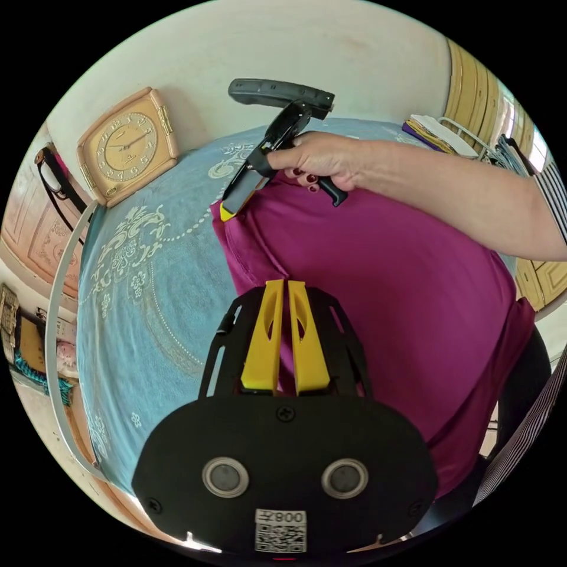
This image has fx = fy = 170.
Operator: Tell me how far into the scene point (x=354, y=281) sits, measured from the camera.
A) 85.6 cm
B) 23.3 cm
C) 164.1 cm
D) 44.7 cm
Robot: B) 23.3 cm
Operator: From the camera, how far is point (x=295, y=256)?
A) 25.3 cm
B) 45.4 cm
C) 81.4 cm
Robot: A) 25.3 cm
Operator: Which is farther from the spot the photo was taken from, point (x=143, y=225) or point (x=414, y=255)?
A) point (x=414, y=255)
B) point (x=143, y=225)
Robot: B) point (x=143, y=225)
